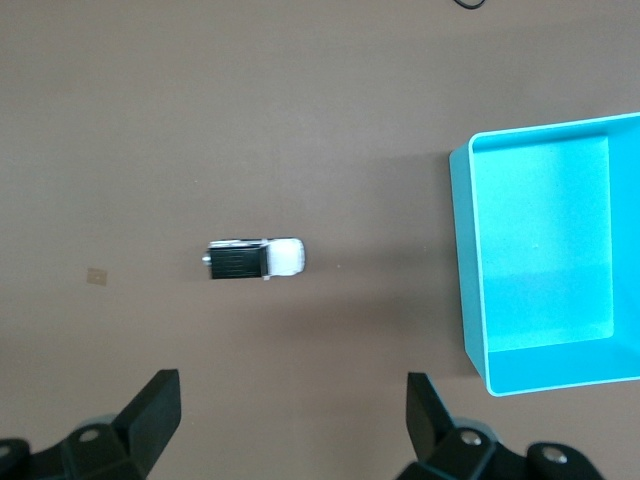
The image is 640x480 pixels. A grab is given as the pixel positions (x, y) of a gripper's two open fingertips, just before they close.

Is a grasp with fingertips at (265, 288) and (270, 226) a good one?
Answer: Yes

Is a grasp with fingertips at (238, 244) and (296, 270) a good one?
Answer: No

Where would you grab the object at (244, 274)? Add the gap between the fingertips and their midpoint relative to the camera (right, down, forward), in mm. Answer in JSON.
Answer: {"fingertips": [[256, 235], [256, 281]], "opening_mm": 63, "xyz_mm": [-89, 23, 521]}

